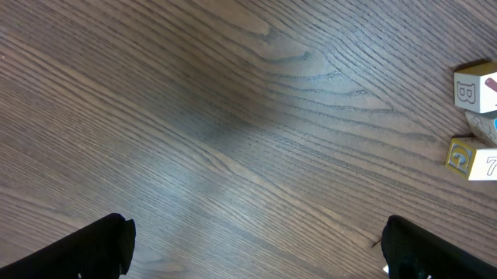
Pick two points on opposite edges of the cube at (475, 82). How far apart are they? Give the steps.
Real size ≈ 3.6 cm
Edges: (475, 67), (475, 111)
Size in the image = 111 − 67 = 44 px
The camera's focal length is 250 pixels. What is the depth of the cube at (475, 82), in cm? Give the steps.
Depth = focal length × real size / size in the image = 250 × 3.6 / 44 = 20.5 cm
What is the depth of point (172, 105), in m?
0.236
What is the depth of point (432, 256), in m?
0.066
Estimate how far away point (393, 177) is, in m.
0.253
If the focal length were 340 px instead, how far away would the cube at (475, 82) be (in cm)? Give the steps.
Depth = focal length × real size / size in the image = 340 × 3.6 / 44 = 27.8 cm
